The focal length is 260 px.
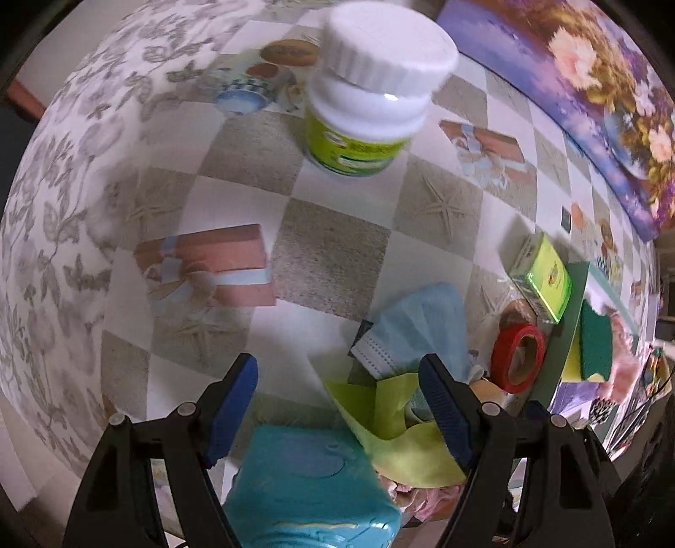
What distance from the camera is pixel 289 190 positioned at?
15.1cm

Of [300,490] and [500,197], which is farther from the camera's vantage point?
[500,197]

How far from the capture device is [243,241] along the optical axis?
14.8 cm

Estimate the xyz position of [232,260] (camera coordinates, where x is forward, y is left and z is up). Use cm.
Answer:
(14.8, 6.3, 1.8)

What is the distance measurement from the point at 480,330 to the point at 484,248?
0.062 m

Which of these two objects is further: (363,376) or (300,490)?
(363,376)

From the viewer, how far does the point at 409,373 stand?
0.139 metres

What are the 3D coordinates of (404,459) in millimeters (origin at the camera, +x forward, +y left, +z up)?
(123, -39, -98)

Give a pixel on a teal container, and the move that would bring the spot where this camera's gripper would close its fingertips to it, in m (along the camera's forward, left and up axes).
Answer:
(312, 484), offset (-0.040, 0.010, -0.052)

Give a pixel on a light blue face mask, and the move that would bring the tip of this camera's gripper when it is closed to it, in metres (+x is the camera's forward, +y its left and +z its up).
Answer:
(417,324), offset (0.013, -0.047, 0.015)

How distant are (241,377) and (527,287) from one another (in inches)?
7.93

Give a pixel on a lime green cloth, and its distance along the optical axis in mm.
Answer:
(392,426), 126 mm

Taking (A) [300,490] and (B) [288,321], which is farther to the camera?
(B) [288,321]

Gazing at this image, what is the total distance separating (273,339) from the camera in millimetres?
152

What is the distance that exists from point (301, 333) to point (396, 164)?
129mm

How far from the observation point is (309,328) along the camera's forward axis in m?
0.155

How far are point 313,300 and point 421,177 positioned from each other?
11.3 cm

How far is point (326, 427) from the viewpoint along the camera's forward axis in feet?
0.516

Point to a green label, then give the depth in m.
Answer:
[355,151], 0.111 m

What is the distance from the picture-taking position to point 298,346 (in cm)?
15.4

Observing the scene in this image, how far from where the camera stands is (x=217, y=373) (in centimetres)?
14.7
